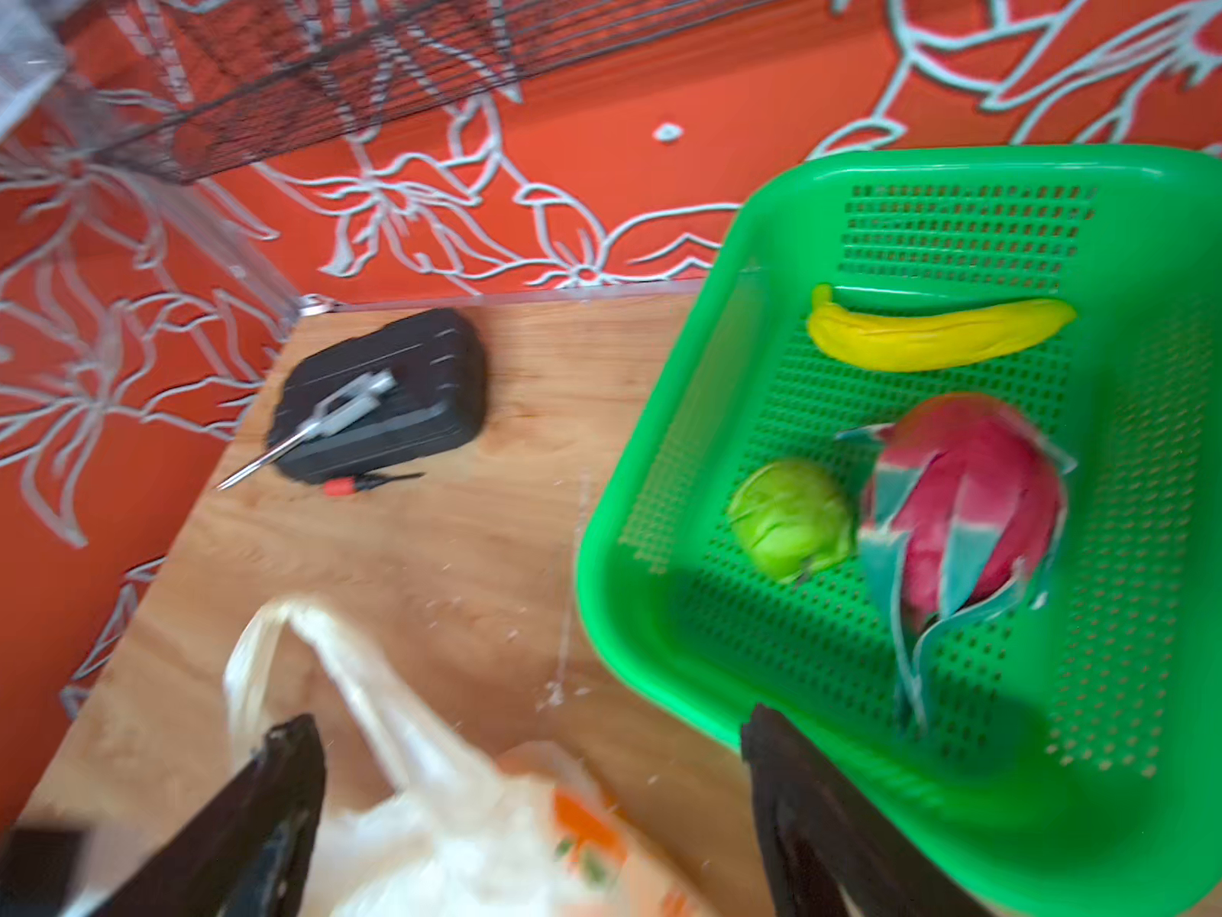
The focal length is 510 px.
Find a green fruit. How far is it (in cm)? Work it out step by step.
Pixel: (790, 513)
Edge pixels: (737, 542), (844, 495)
Apparent size = sqrt((844 - 737)^2 + (542 - 495)^2) = 117 px
Real size: about 6.8 cm
Depth = focal length * real size / apparent size = 510 * 6.8 / 117 = 29.6 cm
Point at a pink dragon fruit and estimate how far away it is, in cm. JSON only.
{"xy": [963, 507], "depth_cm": 25.7}
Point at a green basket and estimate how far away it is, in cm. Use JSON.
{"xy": [1070, 788], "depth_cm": 22.2}
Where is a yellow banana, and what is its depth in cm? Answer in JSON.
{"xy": [877, 341], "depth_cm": 36.5}
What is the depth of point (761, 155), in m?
0.410
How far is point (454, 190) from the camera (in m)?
0.538
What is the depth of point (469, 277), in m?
0.647
